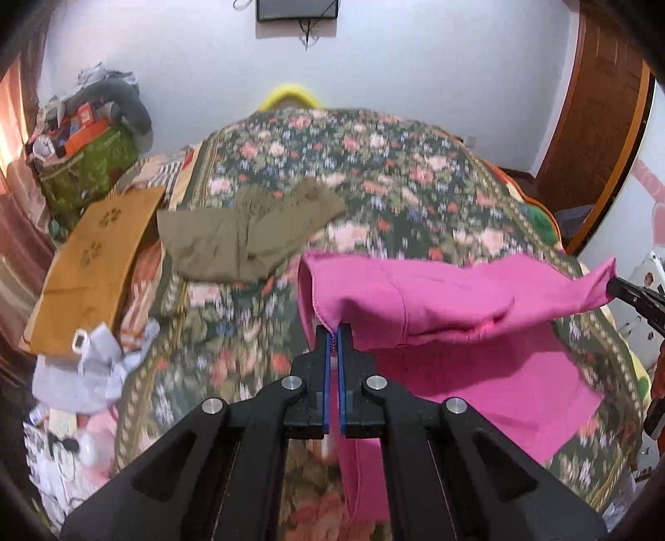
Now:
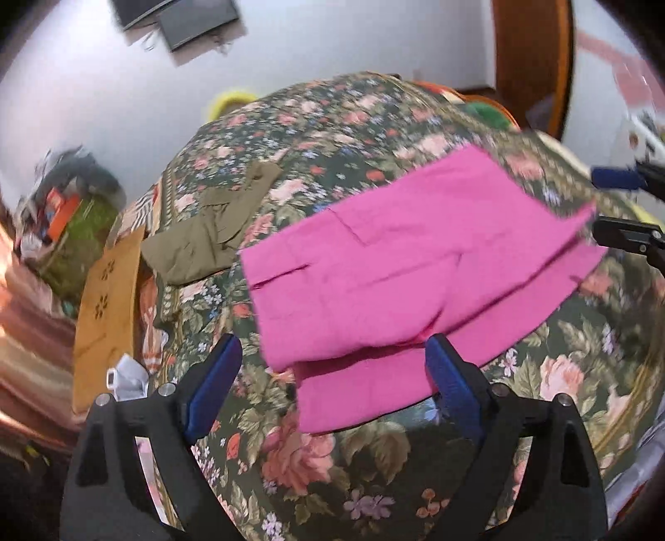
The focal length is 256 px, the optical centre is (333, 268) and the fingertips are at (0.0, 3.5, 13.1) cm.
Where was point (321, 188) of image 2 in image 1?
[384, 248]
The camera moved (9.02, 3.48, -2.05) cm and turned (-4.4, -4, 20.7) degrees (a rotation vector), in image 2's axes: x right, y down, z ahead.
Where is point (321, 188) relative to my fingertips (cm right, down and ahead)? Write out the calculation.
Match in image 1: (384, 248)
Lens distortion: small
With the camera's turn undone = (384, 248) rotated by (4.4, 4, -20.7) degrees = (389, 207)
Parallax in x = 389 - 321 = 68 px
Pixels from centre = 389 - 333 = 56 px
Depth = (focal length * move right - pixels from centre * move ahead) / parallax = (256 * 9.02 - 56 * (-2.05)) / 68 = (2309.12 - (-114.8)) / 68 = 2423.92 / 68 = 35.6 cm
Right of the camera: about -1.7 cm
Down from the camera: about -11.4 cm
From the fingertips = (right, down, depth) - fingertips = (-1.7, -11.4, 35.6) - (0.0, 3.5, 13.1) = (-1.7, -14.9, 22.5) cm
Between the fingers? no
